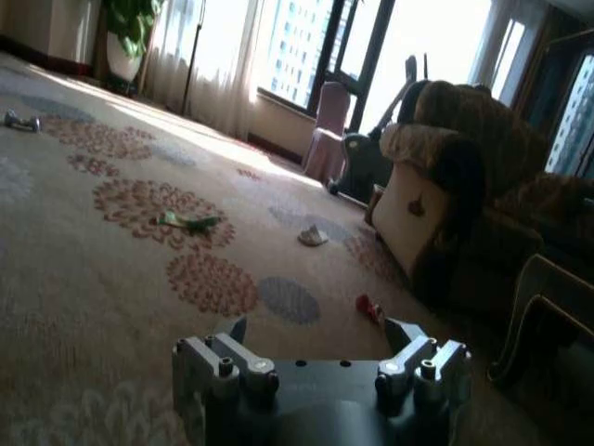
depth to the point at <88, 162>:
4.5 ft.
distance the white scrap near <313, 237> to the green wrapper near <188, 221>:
2.2 ft.
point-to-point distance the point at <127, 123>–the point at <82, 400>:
6.9 ft.
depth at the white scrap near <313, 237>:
5.3 ft.
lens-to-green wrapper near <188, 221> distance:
4.0 ft.
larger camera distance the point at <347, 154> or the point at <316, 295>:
The point at <347, 154>.
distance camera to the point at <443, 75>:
12.8 ft.
